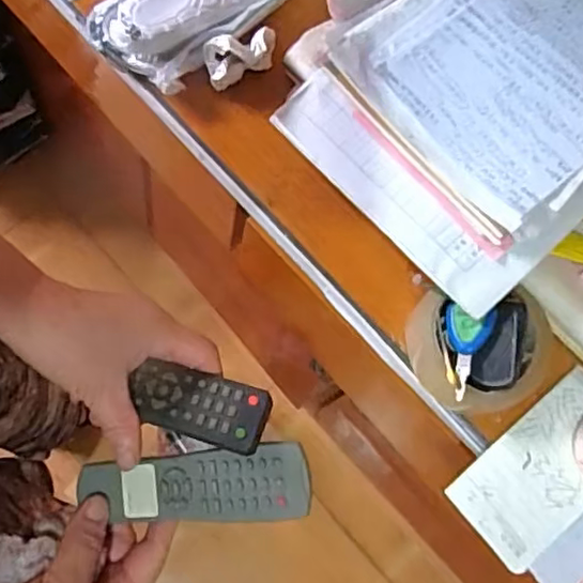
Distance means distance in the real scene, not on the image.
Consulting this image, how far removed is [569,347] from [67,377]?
0.378 m

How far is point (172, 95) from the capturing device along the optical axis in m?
0.538

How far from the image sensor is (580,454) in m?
0.484

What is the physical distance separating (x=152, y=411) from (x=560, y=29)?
430 millimetres

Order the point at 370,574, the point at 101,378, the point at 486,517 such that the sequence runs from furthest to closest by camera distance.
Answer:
1. the point at 370,574
2. the point at 486,517
3. the point at 101,378

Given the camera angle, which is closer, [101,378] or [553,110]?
[101,378]

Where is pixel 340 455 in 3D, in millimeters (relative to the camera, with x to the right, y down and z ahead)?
(88, 305, 1228)

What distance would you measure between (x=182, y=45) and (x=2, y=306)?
29.6 cm

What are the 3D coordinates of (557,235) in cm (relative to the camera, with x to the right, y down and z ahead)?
(18.5, -4.0, 47.1)

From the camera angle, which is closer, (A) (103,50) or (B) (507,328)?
(B) (507,328)

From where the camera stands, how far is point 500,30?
508 millimetres

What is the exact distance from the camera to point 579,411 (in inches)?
19.71

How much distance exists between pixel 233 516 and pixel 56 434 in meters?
0.692

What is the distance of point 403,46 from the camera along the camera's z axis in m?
0.482

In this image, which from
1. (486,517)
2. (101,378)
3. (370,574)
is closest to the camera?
(101,378)

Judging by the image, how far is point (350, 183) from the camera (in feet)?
1.581

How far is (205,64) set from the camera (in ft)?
1.800

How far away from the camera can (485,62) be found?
49.7 centimetres

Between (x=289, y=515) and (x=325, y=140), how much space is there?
26.8 cm

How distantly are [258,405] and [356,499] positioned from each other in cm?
90.3

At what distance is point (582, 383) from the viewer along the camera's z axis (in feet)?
1.666

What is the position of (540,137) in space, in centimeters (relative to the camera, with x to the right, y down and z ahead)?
(17.9, -11.2, 48.2)

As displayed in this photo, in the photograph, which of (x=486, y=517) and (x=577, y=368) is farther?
(x=577, y=368)
